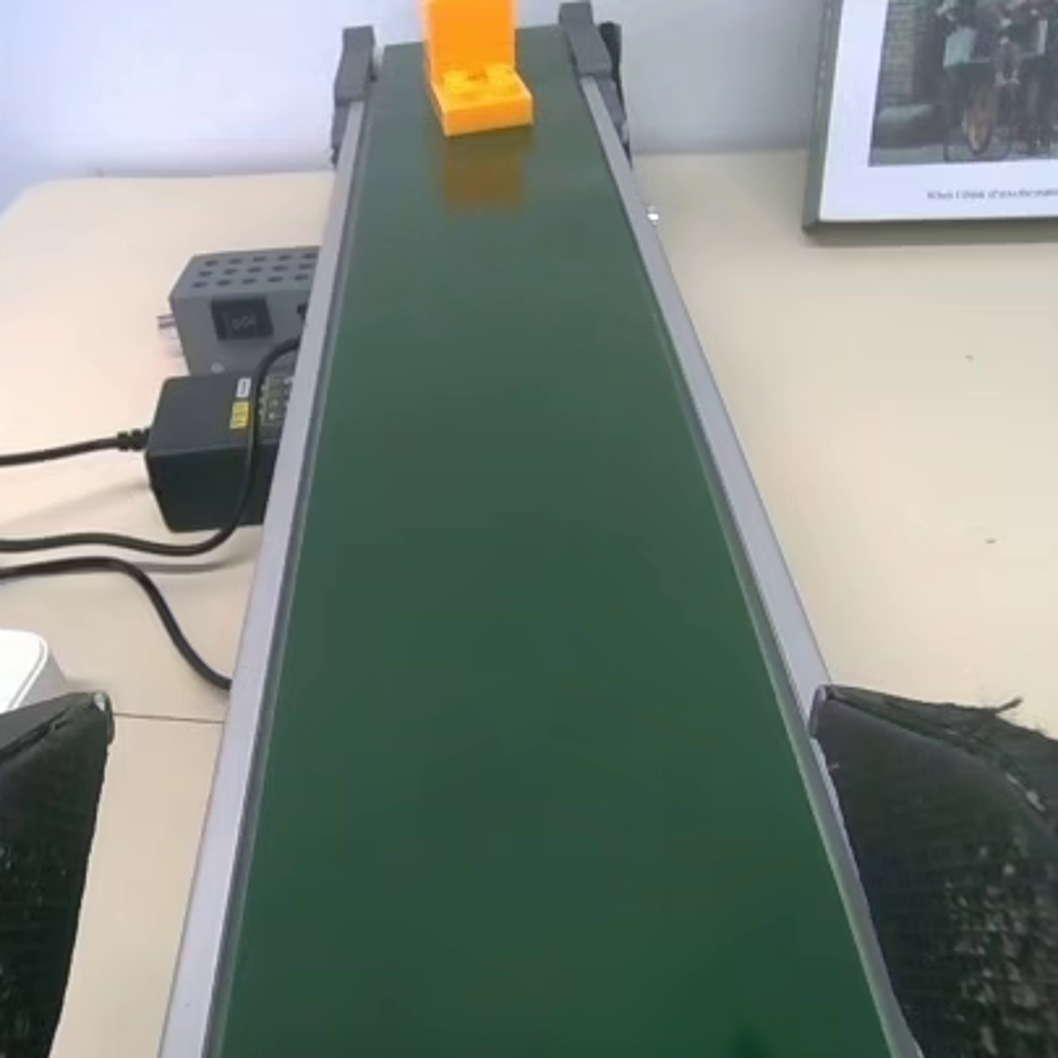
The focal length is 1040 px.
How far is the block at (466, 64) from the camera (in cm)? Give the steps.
Real size ≈ 3.6 cm
Opposite edges: (428, 70), (516, 58)
Size in the image = sqrt((516 - 428)^2 + (70 - 58)^2) = 89 px
Distance = focal length * real size / size in the image = 1040 * 3.6 / 89 = 42.1 cm
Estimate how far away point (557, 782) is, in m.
0.158
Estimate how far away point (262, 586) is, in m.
0.200
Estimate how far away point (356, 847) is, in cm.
15.4
